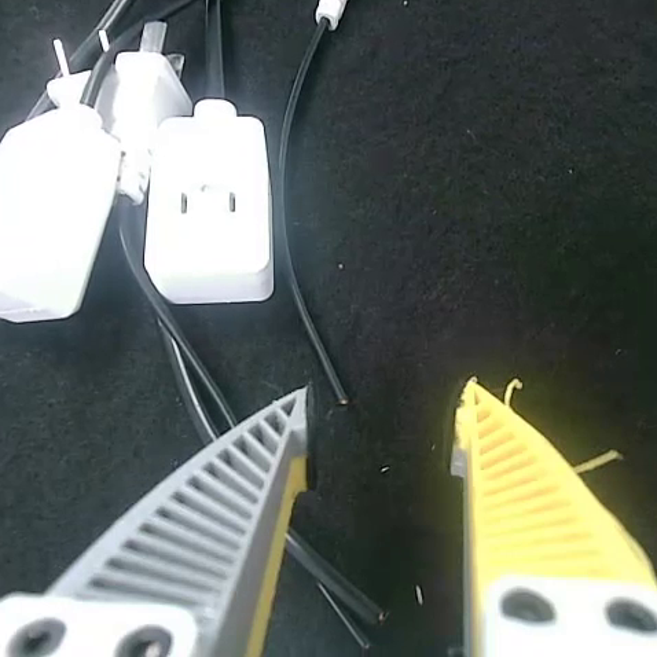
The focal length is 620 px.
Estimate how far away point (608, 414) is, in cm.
17.2
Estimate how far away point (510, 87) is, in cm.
21.5
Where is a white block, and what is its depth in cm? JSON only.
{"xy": [33, 224], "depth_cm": 15.0}
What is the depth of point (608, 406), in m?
0.173
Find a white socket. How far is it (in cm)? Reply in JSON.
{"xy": [209, 209], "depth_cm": 15.9}
